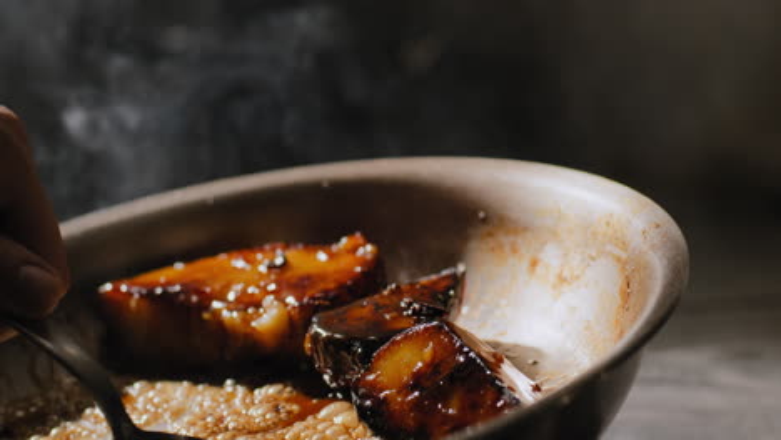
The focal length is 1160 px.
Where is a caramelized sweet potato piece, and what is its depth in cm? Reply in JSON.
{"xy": [237, 300], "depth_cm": 40.0}
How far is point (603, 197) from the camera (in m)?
0.378
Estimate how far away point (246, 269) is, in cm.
41.8
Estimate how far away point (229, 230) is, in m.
0.451
